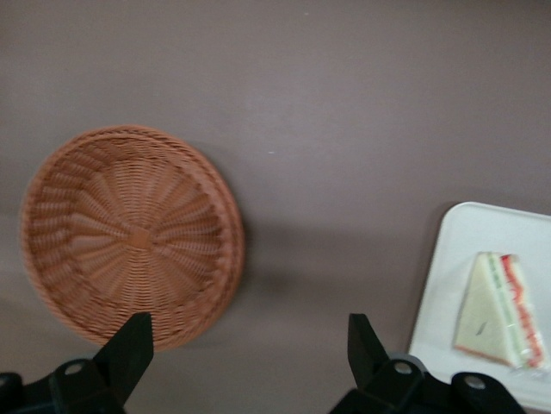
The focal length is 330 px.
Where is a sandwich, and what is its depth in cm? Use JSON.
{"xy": [499, 311], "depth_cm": 38.9}
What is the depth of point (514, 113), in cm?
42.5
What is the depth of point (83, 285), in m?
0.474
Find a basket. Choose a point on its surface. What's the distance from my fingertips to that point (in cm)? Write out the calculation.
Where the fingertips would meet: at (253, 318), depth ≈ 16.3 cm
Basket: at (130, 234), depth ≈ 46.3 cm
Forward = object depth - fingertip depth = 46.3 - 16.3 = 30.0 cm
Right of the fingertips ≈ -19.3 cm
Down from the fingertips ≈ -2.1 cm
Total distance = sqrt(forward^2 + right^2 + down^2) = sqrt(30.0^2 + (-19.3)^2 + (-2.1)^2) = 35.7 cm
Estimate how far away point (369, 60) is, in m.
0.428
